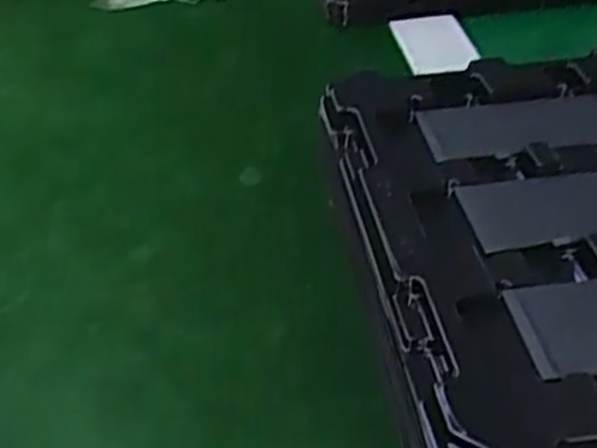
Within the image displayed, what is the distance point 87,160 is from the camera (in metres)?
0.395

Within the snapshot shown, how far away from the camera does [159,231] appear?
0.357 meters

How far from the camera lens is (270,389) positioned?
29.5 centimetres

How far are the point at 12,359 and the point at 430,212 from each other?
16.6 cm

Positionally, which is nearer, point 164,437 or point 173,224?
point 164,437

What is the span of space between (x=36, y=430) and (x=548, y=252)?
0.189 meters

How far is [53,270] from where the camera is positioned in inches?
13.58

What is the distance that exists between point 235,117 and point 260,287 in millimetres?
134

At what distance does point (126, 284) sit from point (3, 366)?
0.058 meters

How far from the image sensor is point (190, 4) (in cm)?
53.8

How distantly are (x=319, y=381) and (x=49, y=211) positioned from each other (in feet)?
0.528

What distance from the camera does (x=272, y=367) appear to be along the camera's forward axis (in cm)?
30.2

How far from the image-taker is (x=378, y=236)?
29.3 centimetres

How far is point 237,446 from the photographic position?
0.909 feet

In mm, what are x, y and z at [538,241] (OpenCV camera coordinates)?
(84, 6, 284)

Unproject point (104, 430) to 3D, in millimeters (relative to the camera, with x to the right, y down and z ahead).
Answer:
(-68, 72, 283)

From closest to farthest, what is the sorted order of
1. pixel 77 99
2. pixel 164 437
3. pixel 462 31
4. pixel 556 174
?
pixel 164 437 < pixel 556 174 < pixel 77 99 < pixel 462 31

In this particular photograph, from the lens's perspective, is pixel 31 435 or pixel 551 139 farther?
pixel 551 139

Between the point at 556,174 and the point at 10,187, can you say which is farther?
the point at 10,187

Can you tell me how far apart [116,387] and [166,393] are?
1.9 cm

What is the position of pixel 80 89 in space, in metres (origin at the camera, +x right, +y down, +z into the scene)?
(-0.121, -0.074, 0.447)

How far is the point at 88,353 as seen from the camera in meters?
0.307

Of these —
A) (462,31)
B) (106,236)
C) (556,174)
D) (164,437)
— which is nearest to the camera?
(164,437)
